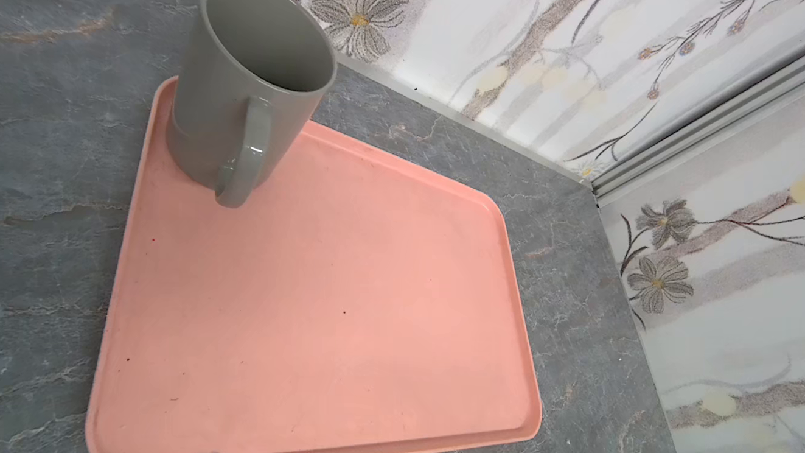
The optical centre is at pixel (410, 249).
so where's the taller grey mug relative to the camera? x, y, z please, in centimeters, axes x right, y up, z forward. (-10.2, 8.7, 22.1)
